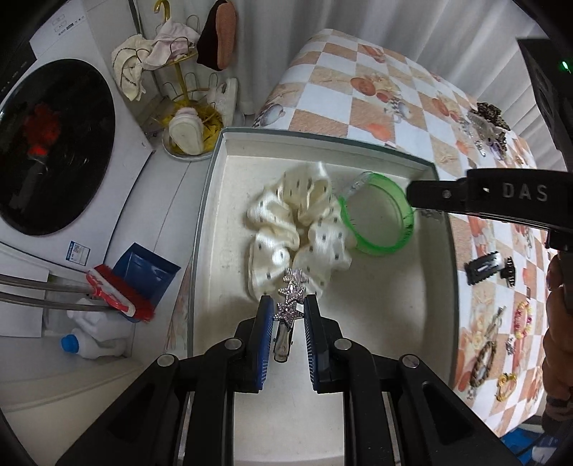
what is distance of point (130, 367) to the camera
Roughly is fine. It's 53 cm away.
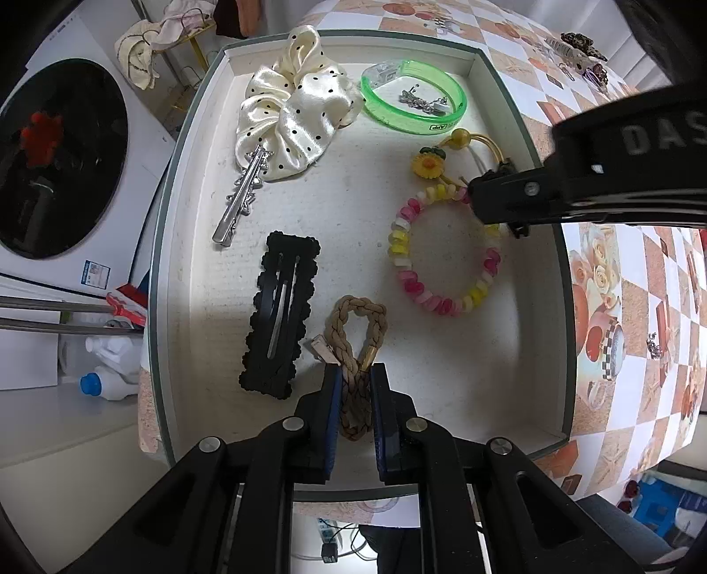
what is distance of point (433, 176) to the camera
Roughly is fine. It's 14 cm away.
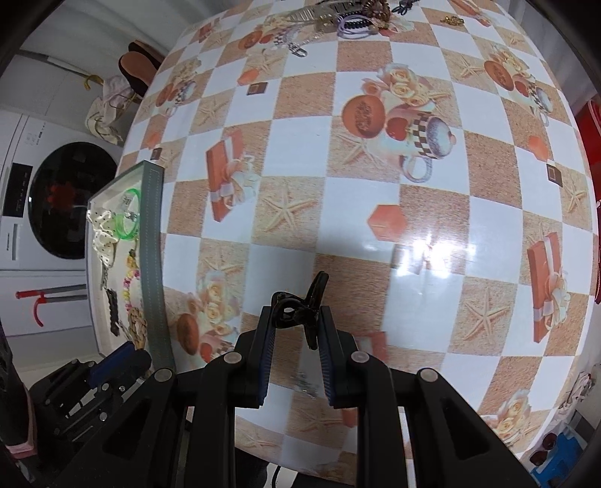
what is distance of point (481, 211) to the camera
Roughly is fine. It's 14 cm away.
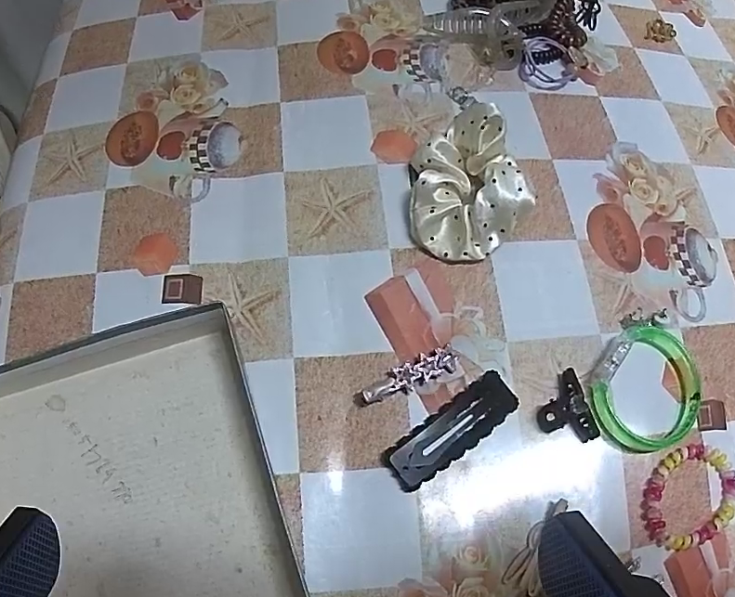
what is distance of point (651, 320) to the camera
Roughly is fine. It's 34 cm away.
